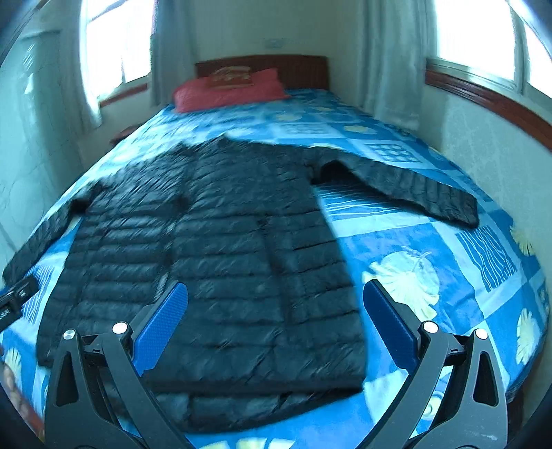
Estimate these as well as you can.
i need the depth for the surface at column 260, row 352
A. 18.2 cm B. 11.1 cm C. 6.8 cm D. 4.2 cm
A.
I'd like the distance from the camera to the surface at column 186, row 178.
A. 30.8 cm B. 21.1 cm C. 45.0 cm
C.
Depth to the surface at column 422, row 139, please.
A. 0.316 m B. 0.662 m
B.
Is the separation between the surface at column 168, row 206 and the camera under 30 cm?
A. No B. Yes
A.
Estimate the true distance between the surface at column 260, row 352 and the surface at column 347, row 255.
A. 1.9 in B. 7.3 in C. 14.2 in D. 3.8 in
B.
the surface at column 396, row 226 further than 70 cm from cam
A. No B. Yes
A.
